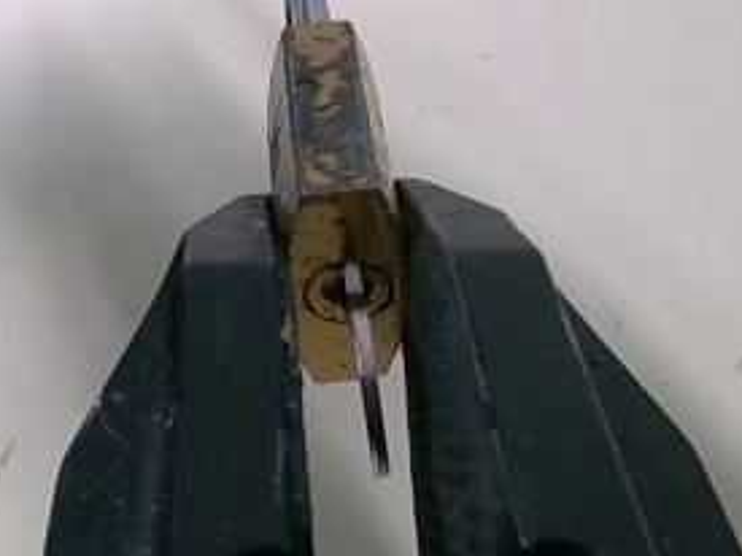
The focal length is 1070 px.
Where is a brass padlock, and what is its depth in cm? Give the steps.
Pixel: (327, 190)
Edge pixels: (280, 221), (395, 207)
Size in the image = √((395 − 280)² + (221 − 207)²) = 116 px
Physical size ≈ 1.0 cm
Depth = focal length × physical size ÷ size in the image = 1070 × 1.0 ÷ 116 = 9.2 cm
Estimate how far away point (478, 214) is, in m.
0.092
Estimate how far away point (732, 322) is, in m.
0.165
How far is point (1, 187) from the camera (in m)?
0.287
